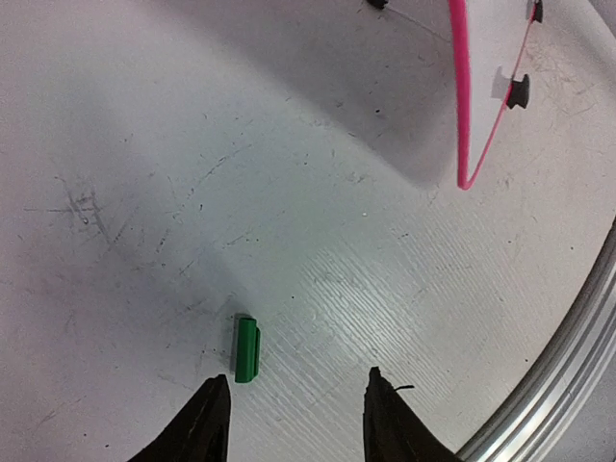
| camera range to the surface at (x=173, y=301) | 19.5 cm. |
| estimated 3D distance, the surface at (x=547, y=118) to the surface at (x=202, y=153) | 32.7 cm. |
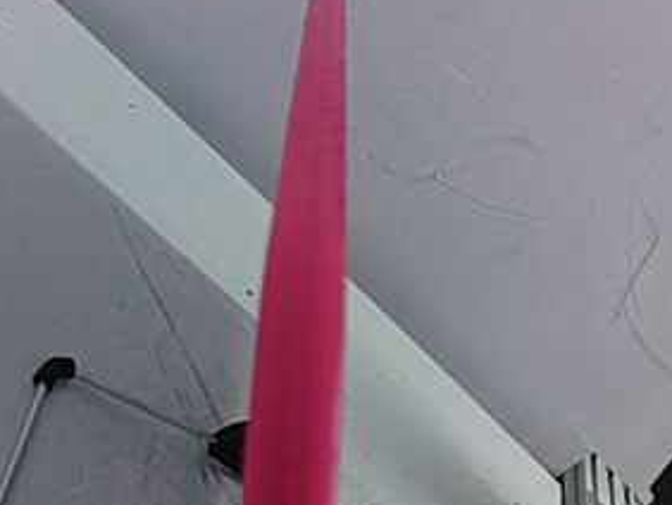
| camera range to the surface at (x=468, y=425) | 68.7 cm. |
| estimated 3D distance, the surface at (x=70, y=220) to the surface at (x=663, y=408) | 55.3 cm. |
